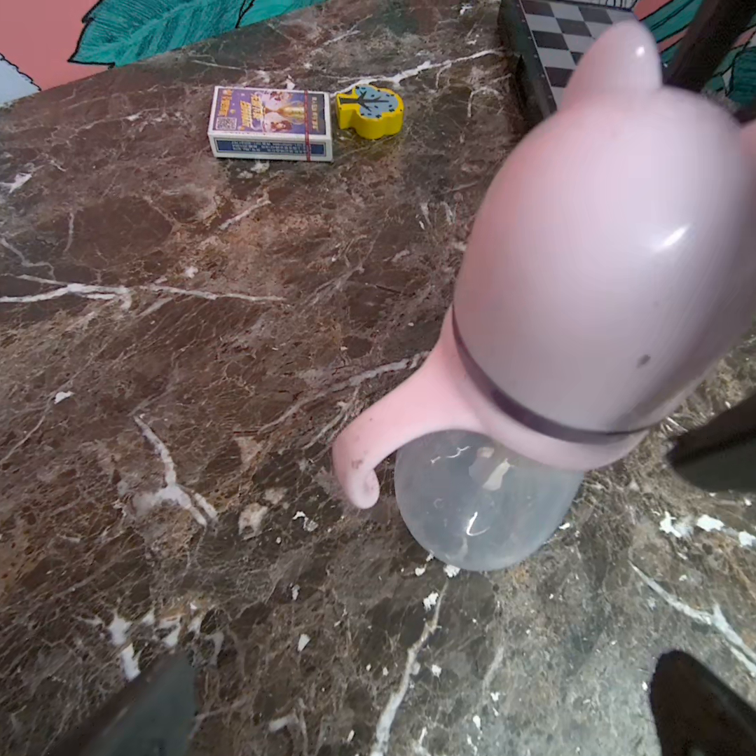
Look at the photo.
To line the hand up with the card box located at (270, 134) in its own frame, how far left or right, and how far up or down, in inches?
left by 4 in, up by 4 in

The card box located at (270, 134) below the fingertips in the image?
no

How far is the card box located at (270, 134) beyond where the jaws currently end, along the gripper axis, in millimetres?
331 mm

